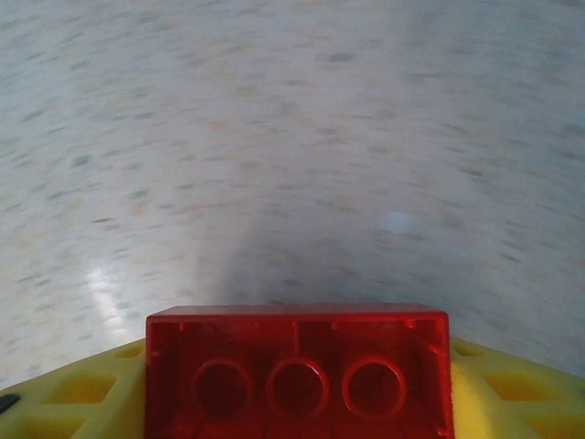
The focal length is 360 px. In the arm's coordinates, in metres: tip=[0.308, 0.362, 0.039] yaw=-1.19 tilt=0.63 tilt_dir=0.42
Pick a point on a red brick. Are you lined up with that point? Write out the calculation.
Red brick: pixel (297, 375)
Where the gripper would land if it went straight down: (299, 356)
Offset right in the image ≈ 0.001 m
Offset up in the image ≈ -0.001 m
Image right, in the arm's axes = (cos(yaw), sin(yaw)) = (cos(-1.19), sin(-1.19)) = (0.372, -0.928)
Image up, in the arm's axes = (-sin(yaw), cos(yaw)) = (0.928, 0.372)
Move = offset right × image right + offset up × image up = 0.001 × (0.372, -0.928) + (-0.001) × (0.928, 0.372) = (-0.001, -0.001) m
New position = tip + move = (0.308, 0.362) + (-0.001, -0.001) = (0.307, 0.361) m
Distance to move = √((-0.001)² + (-0.001)²) = 0.001 m
Lined up (within 0.02 m)? 0.001 < 0.02, so yes
